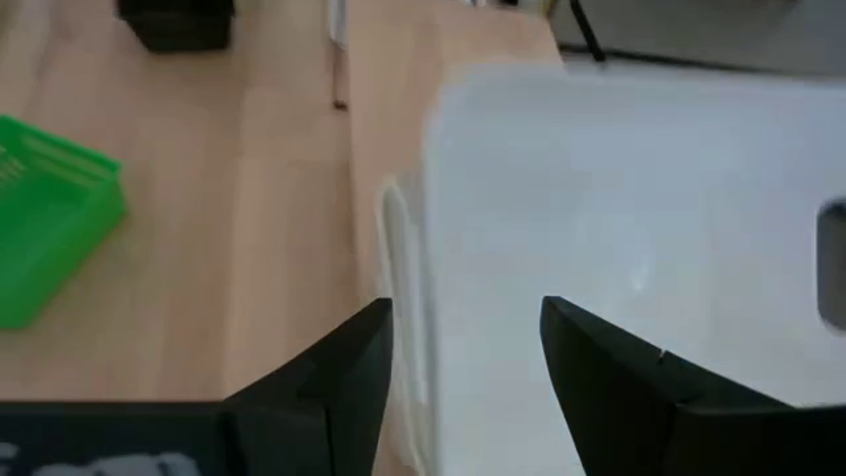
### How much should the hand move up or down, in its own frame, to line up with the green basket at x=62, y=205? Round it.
Down by 0.05m

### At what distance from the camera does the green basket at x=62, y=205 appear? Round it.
Approx. 0.37m

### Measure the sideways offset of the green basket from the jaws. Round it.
Left by 0.33m

